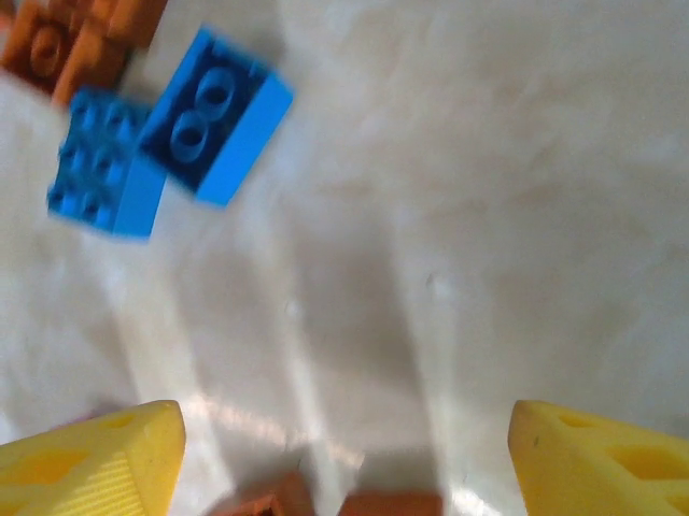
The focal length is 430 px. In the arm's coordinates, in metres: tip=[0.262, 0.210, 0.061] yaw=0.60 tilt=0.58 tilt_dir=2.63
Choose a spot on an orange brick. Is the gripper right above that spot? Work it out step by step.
Orange brick: at (285, 497)
Going straight down, the gripper lands at: (388, 375)
Gap right in the image ≈ -0.030 m
Gap up in the image ≈ -0.037 m
Image right, in the arm's axes = (cos(yaw), sin(yaw)) = (cos(0.60), sin(0.60)) = (0.825, 0.565)
Image up, in the arm's axes = (-sin(yaw), cos(yaw)) = (-0.565, 0.825)
Move = gap right × image right + gap up × image up = -0.030 × (0.825, 0.565) + (-0.037) × (-0.565, 0.825) = (-0.004, -0.047) m
Goal = tip + move = (0.262, 0.210) + (-0.004, -0.047) = (0.258, 0.163) m
Length of the move = √((-0.004)² + (-0.047)²) = 0.047 m
Lined up (within 0.02 m)? 0.047 ≥ 0.02, so no
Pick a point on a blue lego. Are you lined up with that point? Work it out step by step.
Blue lego: at (211, 124)
Going straight down, the gripper lands at: (388, 375)
Gap right in the image ≈ -0.053 m
Gap up in the image ≈ 0.084 m
Image right, in the arm's axes = (cos(yaw), sin(yaw)) = (cos(0.60), sin(0.60)) = (0.825, 0.565)
Image up, in the arm's axes = (-sin(yaw), cos(yaw)) = (-0.565, 0.825)
Move = gap right × image right + gap up × image up = -0.053 × (0.825, 0.565) + 0.084 × (-0.565, 0.825) = (-0.091, 0.039) m
Goal = tip + move = (0.262, 0.210) + (-0.091, 0.039) = (0.171, 0.249) m
Length of the move = √((-0.091)² + 0.039²) = 0.099 m
Lined up (within 0.02 m)? 0.099 ≥ 0.02, so no
